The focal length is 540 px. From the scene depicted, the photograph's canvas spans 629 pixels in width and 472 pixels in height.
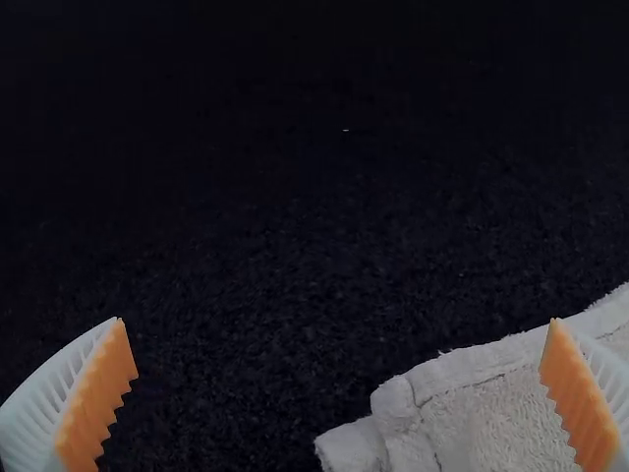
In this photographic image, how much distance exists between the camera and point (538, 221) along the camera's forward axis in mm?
208

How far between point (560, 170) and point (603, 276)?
0.055 meters

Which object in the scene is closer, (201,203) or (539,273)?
(539,273)

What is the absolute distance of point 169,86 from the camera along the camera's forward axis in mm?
262

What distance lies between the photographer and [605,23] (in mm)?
299

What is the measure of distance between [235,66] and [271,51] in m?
0.022

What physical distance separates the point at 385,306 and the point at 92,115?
186 mm

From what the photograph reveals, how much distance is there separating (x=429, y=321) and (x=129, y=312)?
0.365 ft

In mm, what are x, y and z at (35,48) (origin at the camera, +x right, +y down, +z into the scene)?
(-224, -144, 306)

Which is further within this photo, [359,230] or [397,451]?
[359,230]

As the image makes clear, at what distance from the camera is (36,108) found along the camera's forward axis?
0.264 meters

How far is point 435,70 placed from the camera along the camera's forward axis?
262 millimetres

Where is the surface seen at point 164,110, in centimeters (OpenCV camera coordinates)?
(-9.0, -6.8, 25.2)

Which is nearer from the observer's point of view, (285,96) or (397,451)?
(397,451)

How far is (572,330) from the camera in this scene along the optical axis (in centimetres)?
9.9

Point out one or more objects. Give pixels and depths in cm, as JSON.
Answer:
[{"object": "towel", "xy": [491, 408], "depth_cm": 13.9}]

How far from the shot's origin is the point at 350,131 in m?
0.237

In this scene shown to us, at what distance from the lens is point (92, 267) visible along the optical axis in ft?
0.660
